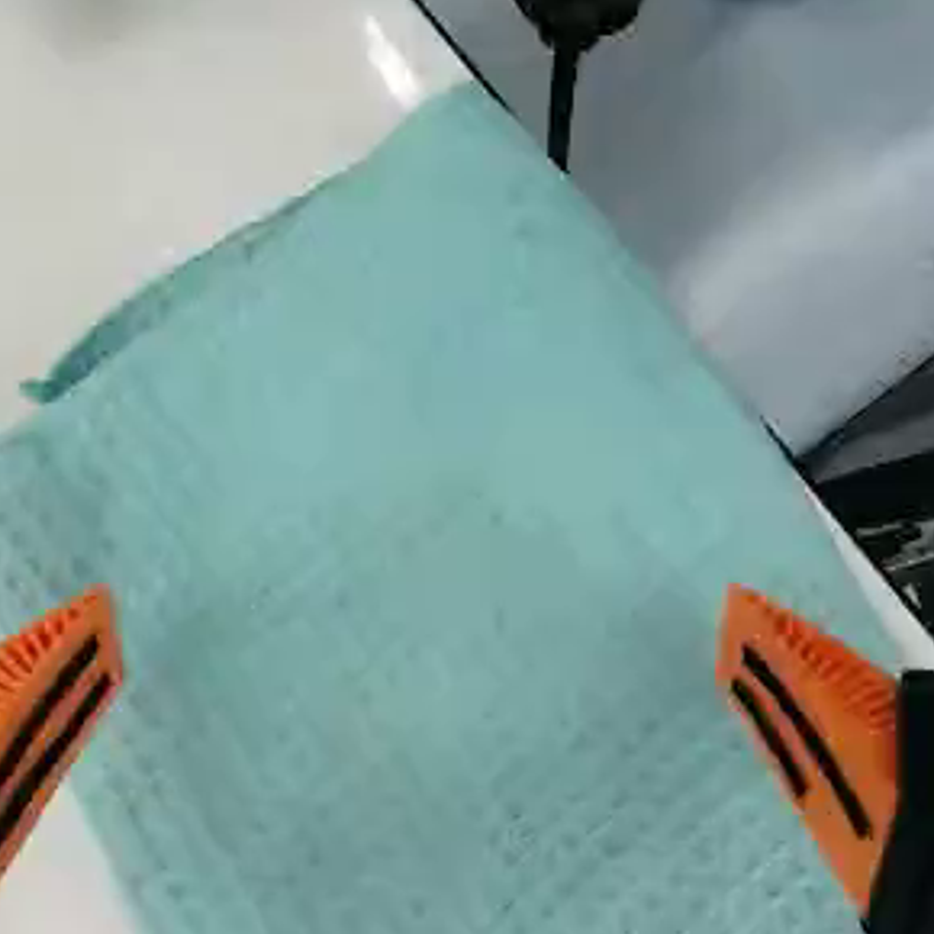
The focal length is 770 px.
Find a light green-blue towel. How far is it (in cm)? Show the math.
Pixel: (420, 500)
Endpoints: (111, 852), (818, 523)
Apparent size = √((818 − 111)² + (852 − 523)²) = 780 px
Real size ≈ 19.2 cm
Distance from the camera = focal length × real size / apparent size = 770 × 19.2 / 780 = 19.0 cm
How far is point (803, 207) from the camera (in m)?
1.036
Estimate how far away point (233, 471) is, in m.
0.201
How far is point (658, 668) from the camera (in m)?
0.185
